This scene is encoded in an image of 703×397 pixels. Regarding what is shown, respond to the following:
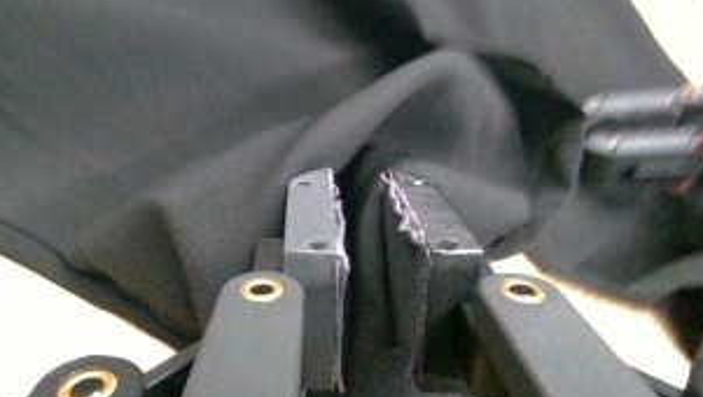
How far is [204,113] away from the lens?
0.558ft

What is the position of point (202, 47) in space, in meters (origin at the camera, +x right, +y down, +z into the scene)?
(-0.053, -0.053, 0.174)

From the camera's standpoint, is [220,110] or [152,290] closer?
[152,290]

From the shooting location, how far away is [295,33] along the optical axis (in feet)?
0.639

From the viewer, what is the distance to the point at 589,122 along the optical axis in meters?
0.236

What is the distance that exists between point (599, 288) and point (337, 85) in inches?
5.81

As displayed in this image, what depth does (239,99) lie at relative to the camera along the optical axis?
0.177m

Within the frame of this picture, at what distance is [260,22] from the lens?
0.188m

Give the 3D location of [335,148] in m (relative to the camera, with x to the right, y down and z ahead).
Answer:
(-0.006, -0.016, 0.161)

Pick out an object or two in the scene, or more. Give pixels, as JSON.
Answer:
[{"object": "cloth", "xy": [363, 192]}]

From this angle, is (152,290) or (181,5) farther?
(181,5)

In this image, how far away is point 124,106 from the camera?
15.8cm

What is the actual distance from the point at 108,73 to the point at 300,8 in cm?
7.8

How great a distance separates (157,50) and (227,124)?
1.34 inches

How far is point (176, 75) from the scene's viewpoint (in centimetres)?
16.8

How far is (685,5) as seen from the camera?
0.422m
